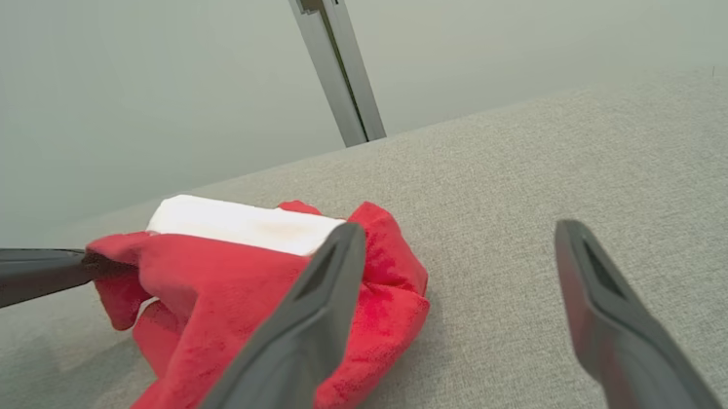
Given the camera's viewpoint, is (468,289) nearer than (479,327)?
No

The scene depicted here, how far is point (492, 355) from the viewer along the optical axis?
23.4cm

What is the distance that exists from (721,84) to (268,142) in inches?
26.02

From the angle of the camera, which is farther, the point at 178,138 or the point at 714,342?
the point at 178,138

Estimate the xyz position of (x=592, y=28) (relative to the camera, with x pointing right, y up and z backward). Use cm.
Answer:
(36.1, 28.0, -71.3)

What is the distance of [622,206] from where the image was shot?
29.0 centimetres

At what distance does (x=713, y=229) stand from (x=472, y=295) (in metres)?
0.15

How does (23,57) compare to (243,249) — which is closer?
(243,249)

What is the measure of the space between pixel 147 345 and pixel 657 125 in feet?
1.30

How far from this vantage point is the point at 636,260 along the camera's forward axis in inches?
9.83

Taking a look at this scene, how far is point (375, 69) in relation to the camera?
77.3cm

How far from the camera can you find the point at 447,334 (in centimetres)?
25.3

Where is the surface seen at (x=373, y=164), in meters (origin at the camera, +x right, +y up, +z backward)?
(0.011, 0.038, -0.456)

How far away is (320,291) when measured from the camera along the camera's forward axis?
0.293ft

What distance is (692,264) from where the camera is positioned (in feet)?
0.78

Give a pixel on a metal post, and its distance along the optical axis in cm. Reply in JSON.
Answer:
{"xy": [315, 3], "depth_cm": 72.8}

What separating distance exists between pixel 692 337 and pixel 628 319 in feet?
0.58

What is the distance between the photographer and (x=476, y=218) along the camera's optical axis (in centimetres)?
32.6
